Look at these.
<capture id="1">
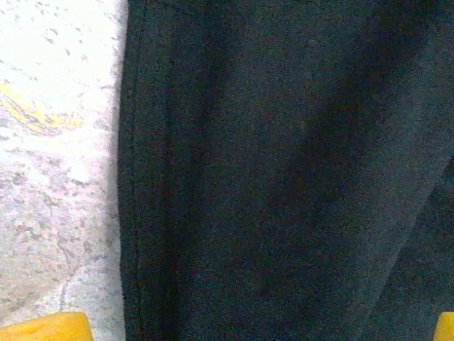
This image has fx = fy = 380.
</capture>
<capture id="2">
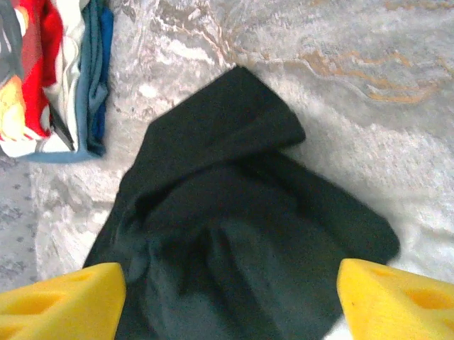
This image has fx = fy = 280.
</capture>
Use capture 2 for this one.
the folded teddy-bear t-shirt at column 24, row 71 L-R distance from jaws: left 0.231 m
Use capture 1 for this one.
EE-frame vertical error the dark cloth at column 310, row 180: up 0.021 m
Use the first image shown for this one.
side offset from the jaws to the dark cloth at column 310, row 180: right 0.016 m
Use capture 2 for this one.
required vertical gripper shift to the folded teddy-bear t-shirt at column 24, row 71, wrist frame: up 0.041 m
